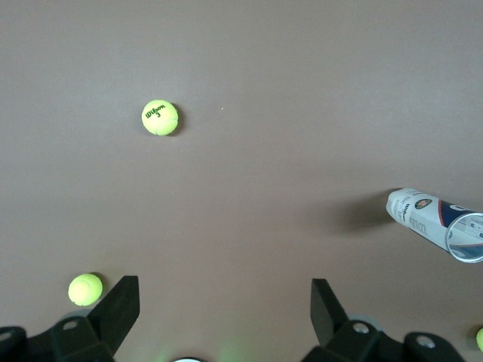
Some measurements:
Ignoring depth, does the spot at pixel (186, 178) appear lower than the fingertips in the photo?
no

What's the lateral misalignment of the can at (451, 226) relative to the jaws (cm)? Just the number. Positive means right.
+31.3

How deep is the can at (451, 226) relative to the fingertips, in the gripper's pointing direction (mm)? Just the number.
259

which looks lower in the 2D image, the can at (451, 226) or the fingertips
the fingertips

